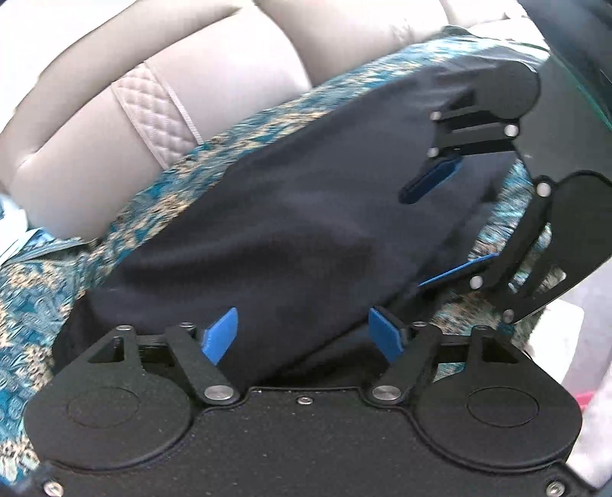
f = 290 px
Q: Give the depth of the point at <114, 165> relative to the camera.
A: I'd say 0.432 m.
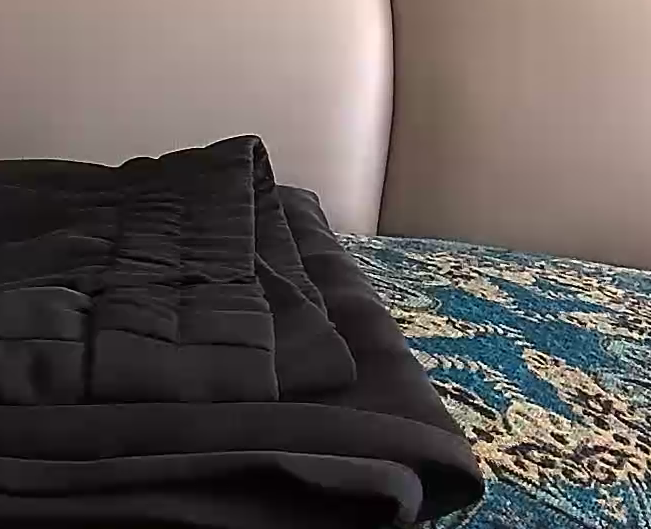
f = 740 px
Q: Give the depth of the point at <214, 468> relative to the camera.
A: I'd say 0.155 m.
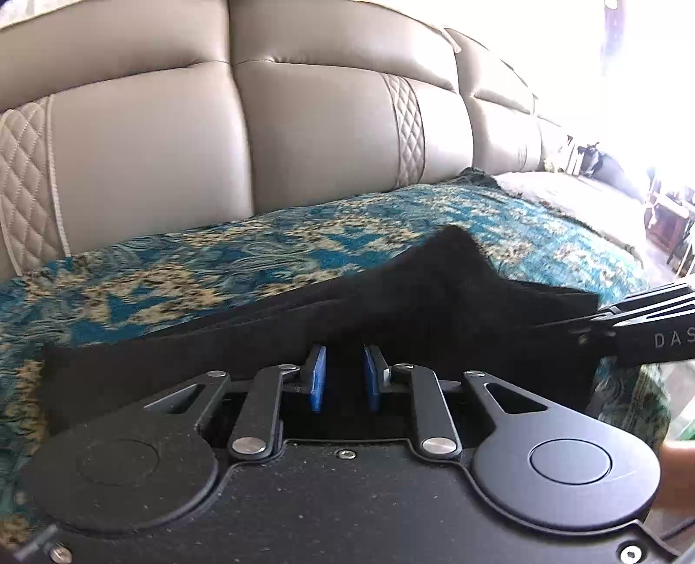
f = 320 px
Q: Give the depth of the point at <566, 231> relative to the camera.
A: I'd say 0.520 m.
